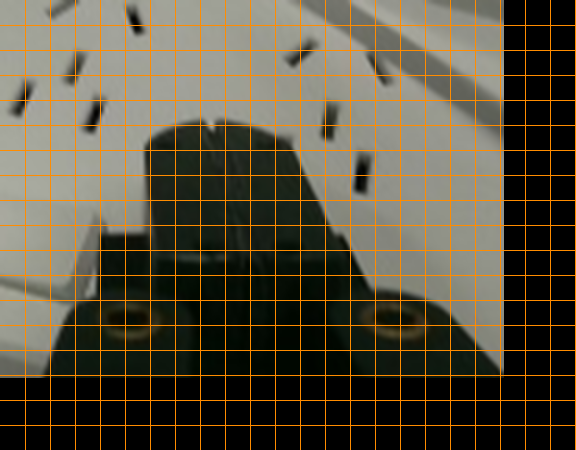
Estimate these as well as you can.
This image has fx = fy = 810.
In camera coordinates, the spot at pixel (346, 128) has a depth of 133 millimetres.
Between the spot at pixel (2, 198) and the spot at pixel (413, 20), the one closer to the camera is the spot at pixel (2, 198).
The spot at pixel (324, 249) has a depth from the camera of 81 millimetres.
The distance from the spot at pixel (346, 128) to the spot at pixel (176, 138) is 32 millimetres.
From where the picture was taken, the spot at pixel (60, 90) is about 131 millimetres away.
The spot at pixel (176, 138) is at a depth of 114 millimetres.
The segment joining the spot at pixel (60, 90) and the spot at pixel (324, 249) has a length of 67 millimetres.
